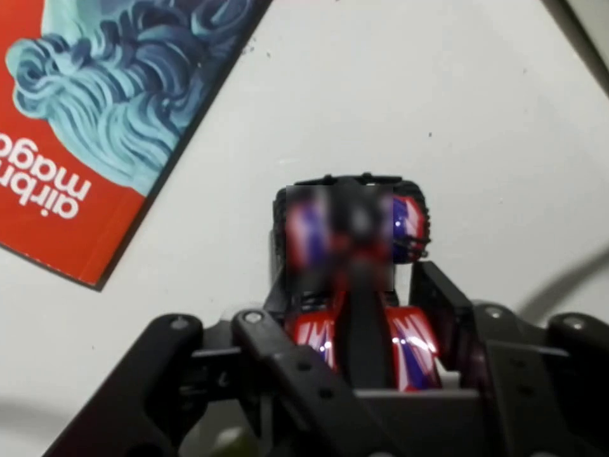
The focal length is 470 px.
Taking depth into account, the toy car @ x=362, y=331 and pixel x=439, y=284 are 1 in apart.
Given pixel x=405, y=87 and pixel x=439, y=284, the farther one from the lens is pixel x=405, y=87.
From where the picture was taken, the toy car @ x=362, y=331 is about 6 in away.
A straight line from pixel x=405, y=87 to pixel x=211, y=97 would be 3 in long.
